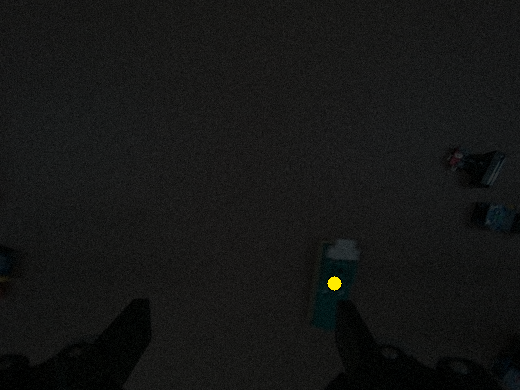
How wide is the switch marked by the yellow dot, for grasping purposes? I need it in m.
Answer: 0.054 metres
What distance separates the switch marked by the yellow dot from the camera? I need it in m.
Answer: 0.423 metres
